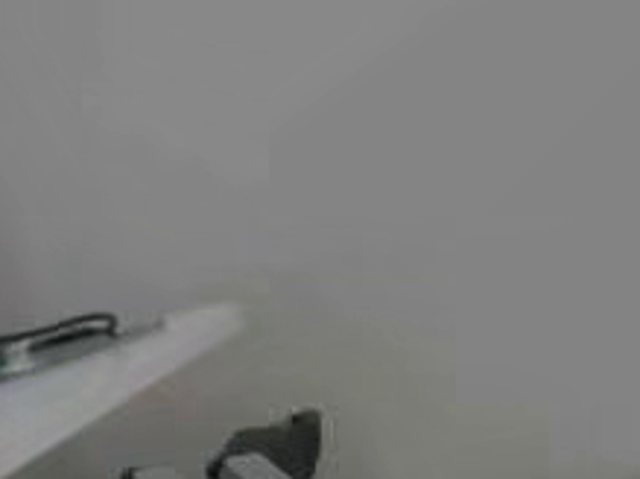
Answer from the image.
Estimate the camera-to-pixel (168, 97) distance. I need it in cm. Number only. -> 79.6
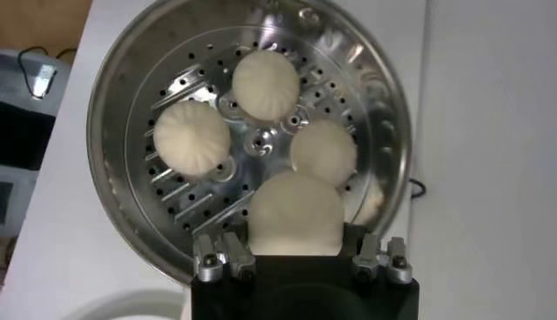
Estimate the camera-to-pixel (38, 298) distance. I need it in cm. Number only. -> 38.9
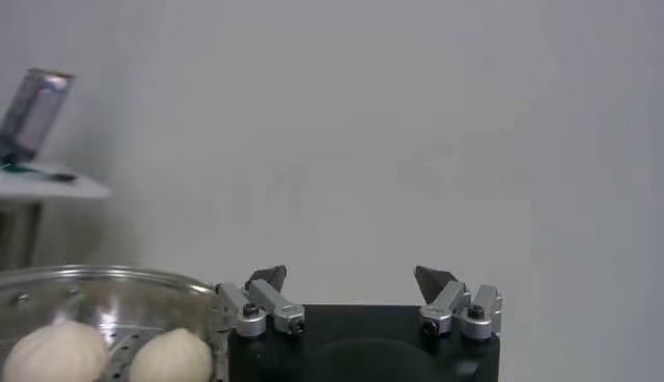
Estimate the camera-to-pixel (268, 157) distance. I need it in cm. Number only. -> 66.5
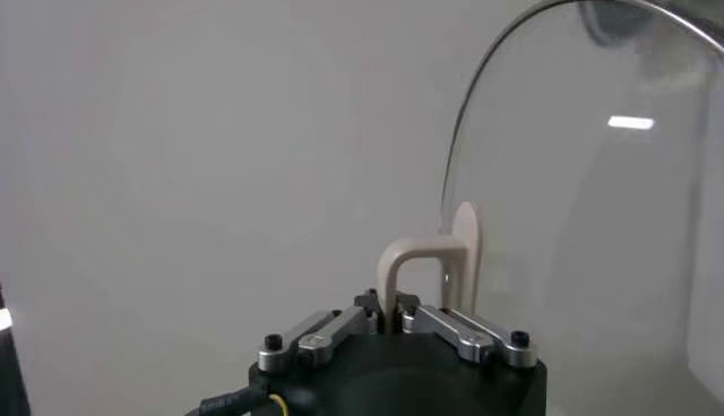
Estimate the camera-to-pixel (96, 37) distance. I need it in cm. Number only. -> 73.1
